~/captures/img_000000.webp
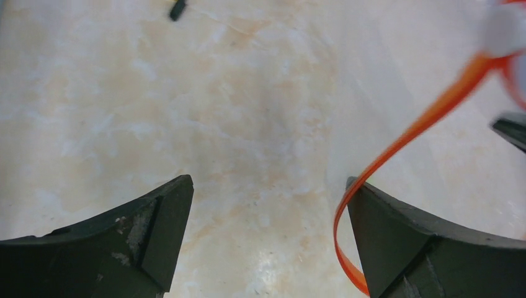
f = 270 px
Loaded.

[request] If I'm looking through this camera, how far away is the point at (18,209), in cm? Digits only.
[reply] 20.2
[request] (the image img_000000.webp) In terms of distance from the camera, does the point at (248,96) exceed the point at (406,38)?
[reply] Nope
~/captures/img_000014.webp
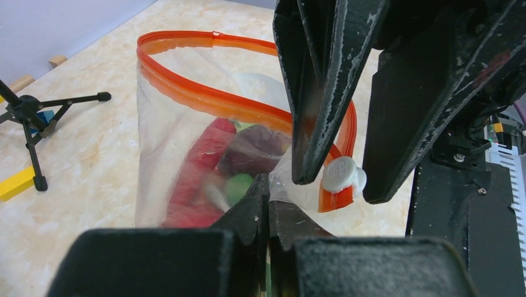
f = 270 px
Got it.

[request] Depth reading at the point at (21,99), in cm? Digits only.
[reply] 38.6
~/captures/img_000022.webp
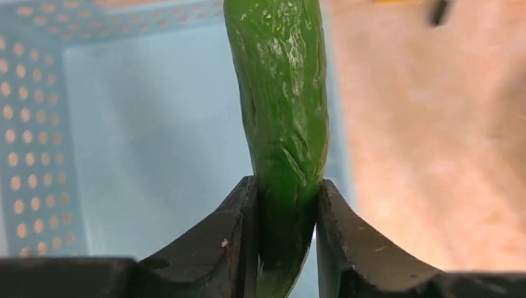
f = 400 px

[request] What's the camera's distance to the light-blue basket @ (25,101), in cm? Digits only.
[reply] 27.7
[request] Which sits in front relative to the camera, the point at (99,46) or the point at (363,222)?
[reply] point at (363,222)
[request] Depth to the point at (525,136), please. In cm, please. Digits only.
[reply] 31.0
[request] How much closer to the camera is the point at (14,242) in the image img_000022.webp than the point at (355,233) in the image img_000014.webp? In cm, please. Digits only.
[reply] 7.8
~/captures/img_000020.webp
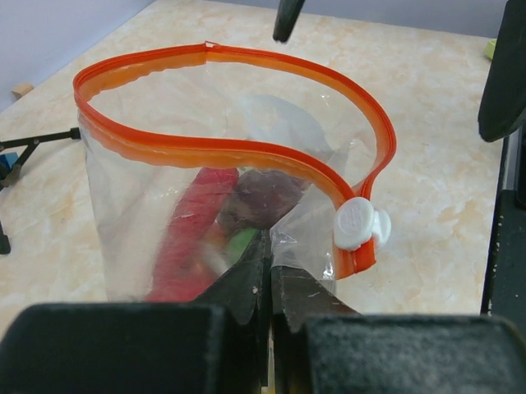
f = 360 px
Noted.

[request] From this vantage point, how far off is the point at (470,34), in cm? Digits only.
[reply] 62.4
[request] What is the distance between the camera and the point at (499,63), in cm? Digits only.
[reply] 12.0
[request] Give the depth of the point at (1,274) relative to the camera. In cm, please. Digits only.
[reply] 38.0
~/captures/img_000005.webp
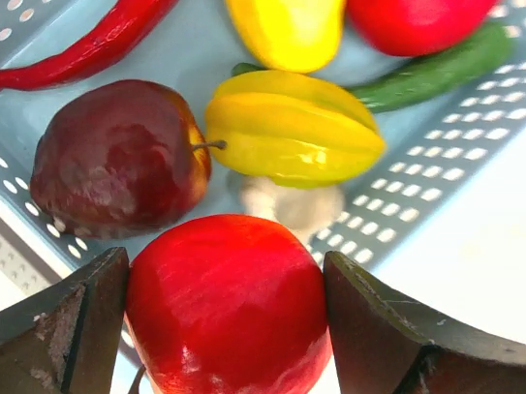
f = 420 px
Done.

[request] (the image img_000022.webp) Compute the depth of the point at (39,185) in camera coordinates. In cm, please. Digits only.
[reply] 28.0
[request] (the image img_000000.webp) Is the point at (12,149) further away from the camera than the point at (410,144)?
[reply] Nope
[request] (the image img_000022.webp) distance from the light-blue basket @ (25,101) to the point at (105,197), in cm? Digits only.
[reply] 9.2
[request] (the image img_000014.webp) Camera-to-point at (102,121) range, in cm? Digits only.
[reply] 45.6
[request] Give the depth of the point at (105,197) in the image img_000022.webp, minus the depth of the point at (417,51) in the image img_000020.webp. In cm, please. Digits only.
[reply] -24.0
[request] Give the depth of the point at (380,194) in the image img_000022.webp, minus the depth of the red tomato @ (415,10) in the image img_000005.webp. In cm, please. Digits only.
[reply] 10.8
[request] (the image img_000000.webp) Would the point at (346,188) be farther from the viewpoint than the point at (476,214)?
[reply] Nope
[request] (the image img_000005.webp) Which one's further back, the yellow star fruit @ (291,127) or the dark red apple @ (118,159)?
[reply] yellow star fruit
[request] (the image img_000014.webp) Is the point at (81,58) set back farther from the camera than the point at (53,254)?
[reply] Yep
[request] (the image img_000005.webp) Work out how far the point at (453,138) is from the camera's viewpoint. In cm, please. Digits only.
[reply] 23.7
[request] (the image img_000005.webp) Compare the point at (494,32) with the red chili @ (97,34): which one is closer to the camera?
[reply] red chili @ (97,34)
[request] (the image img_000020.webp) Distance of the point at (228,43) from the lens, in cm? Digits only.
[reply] 63.7
